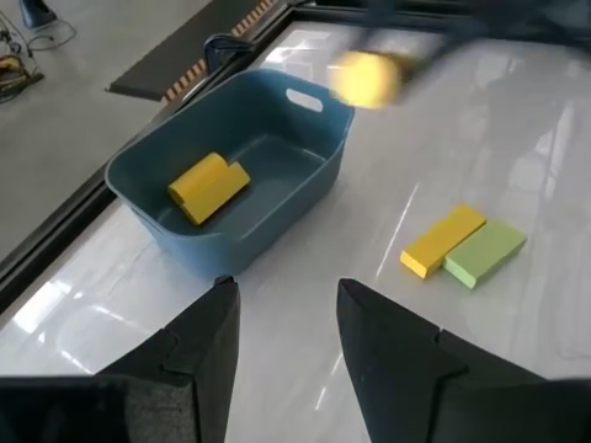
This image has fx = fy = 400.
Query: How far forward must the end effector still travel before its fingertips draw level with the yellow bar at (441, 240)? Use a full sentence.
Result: Ignoring sideways offset, the yellow bar at (441, 240) is ahead of the fingertips along the gripper's axis by 0.209 metres.
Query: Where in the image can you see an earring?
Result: I can't find the earring in this picture.
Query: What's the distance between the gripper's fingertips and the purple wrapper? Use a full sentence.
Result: I don't see the purple wrapper anywhere in the frame.
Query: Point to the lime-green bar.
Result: (485, 251)
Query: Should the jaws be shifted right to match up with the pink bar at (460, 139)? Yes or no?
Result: There isn't a pink bar in this view.
